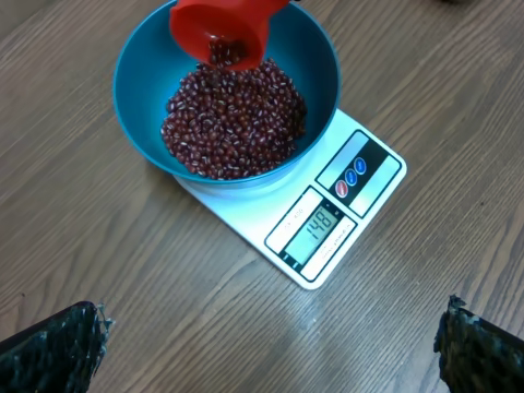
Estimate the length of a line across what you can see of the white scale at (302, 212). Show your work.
True size ≈ 15.0 cm
Opposite edges: (243, 237), (345, 114)
Apparent size = √((345 − 243)² + (237 − 114)²) = 160 px
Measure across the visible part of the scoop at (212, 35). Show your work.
True size ≈ 6.5 cm
Opposite edges: (171, 35), (268, 35)
Apparent size = 268 − 171 = 97 px
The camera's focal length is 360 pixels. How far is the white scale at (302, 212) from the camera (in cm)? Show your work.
Depth = focal length × true size ÷ apparent size = 360 × 15.0 ÷ 160 = 33.8 cm
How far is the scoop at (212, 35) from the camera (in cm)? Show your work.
Depth = focal length × true size ÷ apparent size = 360 × 6.5 ÷ 97 = 24.1 cm
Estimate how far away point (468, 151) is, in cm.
35.2
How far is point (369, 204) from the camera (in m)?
0.320
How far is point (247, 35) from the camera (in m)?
0.225
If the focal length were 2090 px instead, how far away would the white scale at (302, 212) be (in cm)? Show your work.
Depth = focal length × true size ÷ apparent size = 2090 × 15.0 ÷ 160 = 195.9 cm
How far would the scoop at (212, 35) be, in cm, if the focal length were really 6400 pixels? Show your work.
Depth = focal length × true size ÷ apparent size = 6400 × 6.5 ÷ 97 = 428.9 cm
